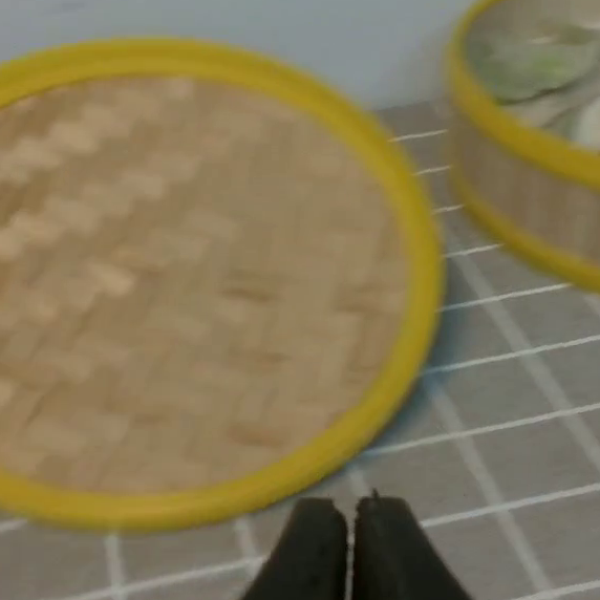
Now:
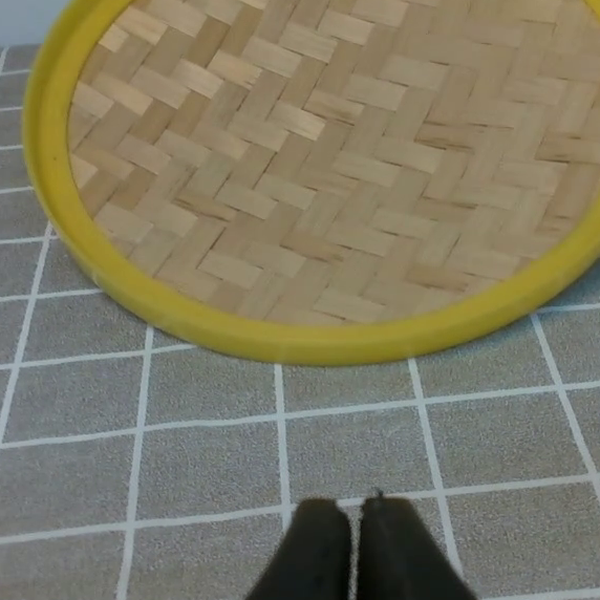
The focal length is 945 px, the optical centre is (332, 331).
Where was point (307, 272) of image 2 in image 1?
[132, 436]
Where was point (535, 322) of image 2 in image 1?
[350, 468]
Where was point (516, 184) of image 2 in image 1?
[323, 331]
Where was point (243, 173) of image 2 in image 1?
[57, 336]
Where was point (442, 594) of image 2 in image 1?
on the gripper
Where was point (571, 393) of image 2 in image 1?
hidden
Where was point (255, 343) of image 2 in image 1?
[85, 520]
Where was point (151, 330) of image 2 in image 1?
out of view
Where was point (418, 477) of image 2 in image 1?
out of view
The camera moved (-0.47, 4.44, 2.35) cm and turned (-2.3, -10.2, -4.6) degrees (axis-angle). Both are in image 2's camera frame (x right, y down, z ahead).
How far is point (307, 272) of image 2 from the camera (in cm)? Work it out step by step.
Same point in image 1: (132, 436)
Lens distortion: small
Corrected for the turn = (132, 436) rotated by (2.3, 10.2, 4.6) degrees = (297, 387)
Parallax in y = 387 − 272 = 115 px
Pixels from centre = 387 − 331 = 56 px
Depth = (focal length × move down − pixels from centre × move ahead) ÷ parallax = (945 × 4.44 − 56 × 2.35) ÷ 115 = (4195.8 − 131.6) ÷ 115 = 4064.2 ÷ 115 = 35.3 cm
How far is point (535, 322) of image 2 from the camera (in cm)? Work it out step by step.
Same point in image 1: (350, 468)
Lens distortion: small
Corrected for the turn = (350, 468) rotated by (2.3, 10.2, 4.6) degrees = (510, 439)
Parallax in y = 439 − 322 = 117 px
Pixels from centre = 439 − 331 = 108 px
Depth = (focal length × move down − pixels from centre × move ahead) ÷ parallax = (945 × 4.44 − 108 × 2.35) ÷ 117 = (4195.8 − 253.8) ÷ 117 = 3942 ÷ 117 = 33.7 cm
